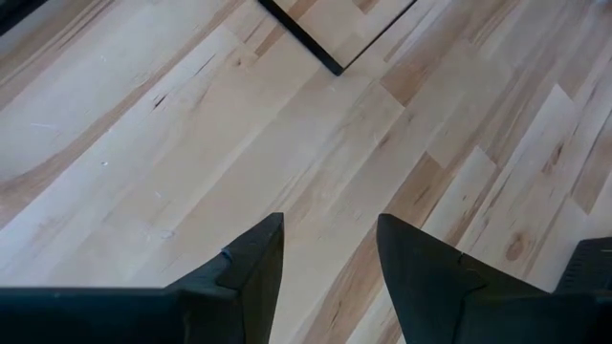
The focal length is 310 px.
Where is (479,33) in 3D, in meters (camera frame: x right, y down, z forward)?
(0.198, -0.163, 0.354)

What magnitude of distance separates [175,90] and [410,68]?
0.761ft

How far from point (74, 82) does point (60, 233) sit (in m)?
0.115

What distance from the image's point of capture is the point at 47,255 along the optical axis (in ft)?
0.730

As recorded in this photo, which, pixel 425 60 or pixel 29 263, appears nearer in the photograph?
pixel 29 263

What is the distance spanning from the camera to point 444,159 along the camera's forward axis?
0.326 m

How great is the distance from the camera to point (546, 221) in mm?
360

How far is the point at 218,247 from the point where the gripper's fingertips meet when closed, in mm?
174

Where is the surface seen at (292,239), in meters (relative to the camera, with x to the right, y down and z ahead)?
(-0.014, 0.057, 0.274)

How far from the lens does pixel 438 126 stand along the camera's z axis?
1.074ft

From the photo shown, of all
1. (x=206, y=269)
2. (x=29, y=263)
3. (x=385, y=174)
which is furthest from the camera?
(x=385, y=174)

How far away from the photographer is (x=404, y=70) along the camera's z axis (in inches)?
12.66

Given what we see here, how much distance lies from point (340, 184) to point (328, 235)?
48 mm

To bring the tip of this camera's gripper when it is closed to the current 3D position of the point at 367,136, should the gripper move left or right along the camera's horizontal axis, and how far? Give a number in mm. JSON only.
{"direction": "right", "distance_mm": 48}

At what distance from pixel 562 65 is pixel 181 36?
1.475ft

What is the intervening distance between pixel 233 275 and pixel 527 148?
1.336ft

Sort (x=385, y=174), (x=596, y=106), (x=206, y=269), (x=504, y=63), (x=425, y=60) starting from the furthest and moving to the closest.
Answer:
1. (x=596, y=106)
2. (x=504, y=63)
3. (x=425, y=60)
4. (x=385, y=174)
5. (x=206, y=269)

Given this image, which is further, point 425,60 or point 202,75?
point 425,60

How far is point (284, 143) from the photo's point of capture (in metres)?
0.279

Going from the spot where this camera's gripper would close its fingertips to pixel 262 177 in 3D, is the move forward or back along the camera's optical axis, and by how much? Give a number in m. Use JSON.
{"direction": "forward", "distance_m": 0.161}

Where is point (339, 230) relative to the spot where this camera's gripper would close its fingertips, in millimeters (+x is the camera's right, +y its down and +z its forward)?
(19, 33, 178)

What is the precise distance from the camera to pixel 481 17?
35.7 centimetres

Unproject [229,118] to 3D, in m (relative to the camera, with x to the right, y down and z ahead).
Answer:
(-0.068, -0.049, 0.267)

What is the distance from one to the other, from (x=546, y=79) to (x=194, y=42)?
409 mm

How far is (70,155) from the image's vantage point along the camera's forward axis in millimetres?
231

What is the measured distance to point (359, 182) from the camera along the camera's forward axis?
0.972 ft
